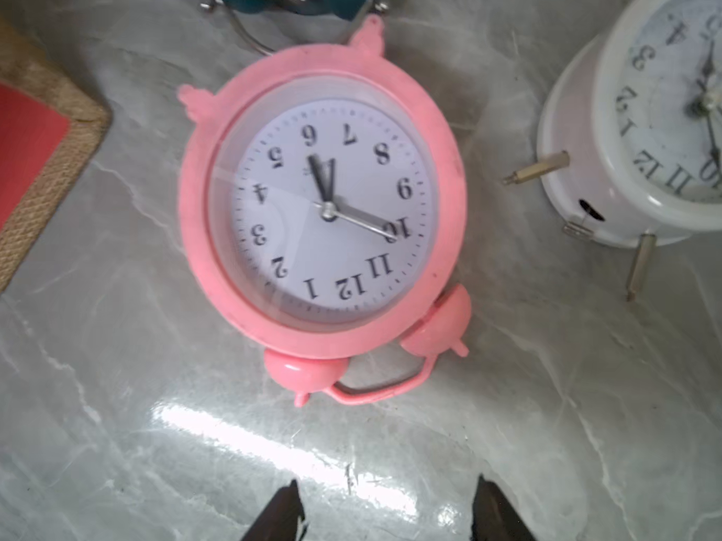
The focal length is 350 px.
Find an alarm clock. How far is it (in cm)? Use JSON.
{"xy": [323, 196], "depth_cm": 13.6}
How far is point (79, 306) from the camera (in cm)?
17.3
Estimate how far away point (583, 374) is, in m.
0.17
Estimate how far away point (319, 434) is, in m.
0.17
